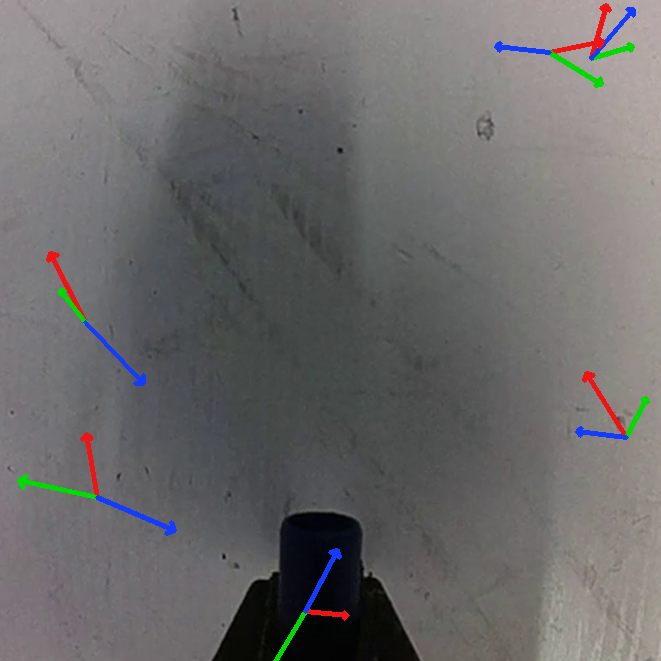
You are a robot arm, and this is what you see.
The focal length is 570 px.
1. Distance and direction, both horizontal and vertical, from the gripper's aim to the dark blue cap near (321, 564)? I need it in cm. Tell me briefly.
Just 0.0 cm to the left and 2.5 cm up.
